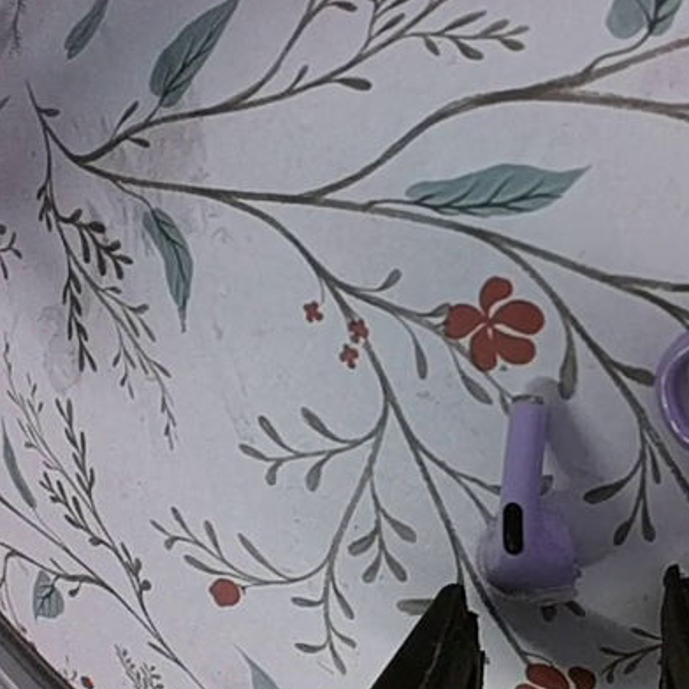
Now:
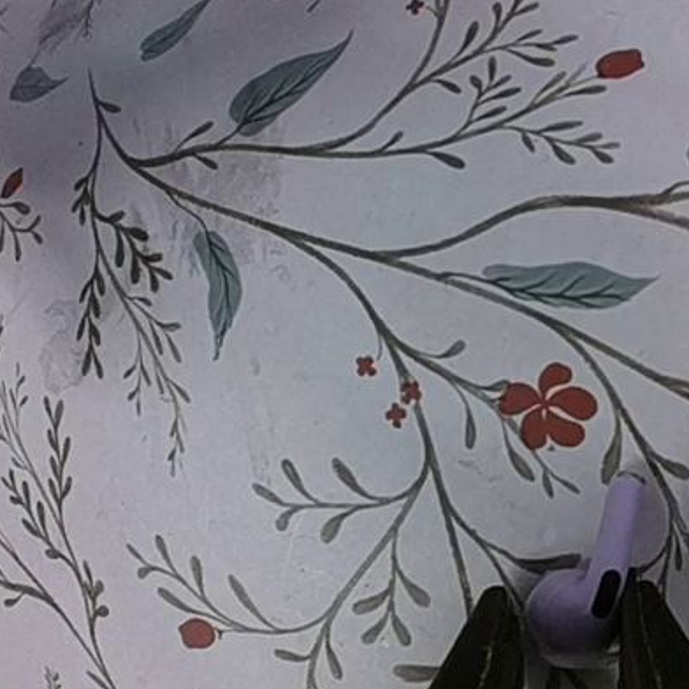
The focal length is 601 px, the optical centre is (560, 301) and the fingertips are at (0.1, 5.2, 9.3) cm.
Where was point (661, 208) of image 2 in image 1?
[583, 88]
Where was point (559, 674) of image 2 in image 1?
[553, 604]
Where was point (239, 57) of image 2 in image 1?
[150, 30]
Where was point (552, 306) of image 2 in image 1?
[481, 217]
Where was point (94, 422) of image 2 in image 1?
[99, 413]
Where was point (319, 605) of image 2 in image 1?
[319, 551]
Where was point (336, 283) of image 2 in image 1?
[272, 234]
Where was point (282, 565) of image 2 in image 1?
[279, 517]
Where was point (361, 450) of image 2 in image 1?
[324, 396]
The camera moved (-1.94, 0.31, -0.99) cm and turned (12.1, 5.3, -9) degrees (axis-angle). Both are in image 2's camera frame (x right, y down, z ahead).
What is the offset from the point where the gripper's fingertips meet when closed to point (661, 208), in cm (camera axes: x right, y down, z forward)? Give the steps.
In image 1: (583, 88)
Lens distortion: small
Corrected for the turn = (583, 88) rotated by (-12.1, -5.3, 9) degrees = (549, 224)
Parallax in x = 549 - 661 = -112 px
Pixels from centre = 549 - 560 = -11 px
Depth = (focal length * move right - pixels from centre * move ahead) / parallax = (601 * (-1.94) - (-11) * (-0.99)) / (-112) = (-1165.94 - 10.89) / (-112) = -1176.83 / (-112) = 10.5 cm
Right of the camera = (x - centre x) * depth / focal length = (661 - 560) * 10.5 / 601 = 1.8 cm
Down from the camera = (y - centre y) * depth / focal length = (208 - 301) * 10.5 / 601 = -1.6 cm
Offset = (right, down, depth) - fingertips = (1.8, -1.6, 10.5) - (0.1, 5.2, 9.3) = (1.7, -6.8, 1.2) cm
If I closed now, would that point be between the fingertips? no
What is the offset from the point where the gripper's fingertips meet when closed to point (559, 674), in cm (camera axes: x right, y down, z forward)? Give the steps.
In image 1: (553, 604)
Lens distortion: significant, but it mostly cancels in the depth
Corrected for the turn = (553, 604) rotated by (-12.1, -5.3, 9) degrees = (426, 778)
Parallax in x = 426 - 559 = -133 px
Pixels from centre = 426 - 560 = -134 px
Depth = (focal length * move right - pixels from centre * move ahead) / parallax = (601 * (-1.94) - (-134) * (-0.99)) / (-133) = (-1165.94 - 132.66) / (-133) = -1298.6 / (-133) = 9.8 cm
Right of the camera ~ 0.0 cm
Down from the camera ~ 7.0 cm
Offset = (right, down, depth) - fingertips = (0.0, 7.0, 9.8) - (0.1, 5.2, 9.3) = (-0.1, 1.8, 0.5) cm
If I closed now, would that point be between the fingertips? maybe
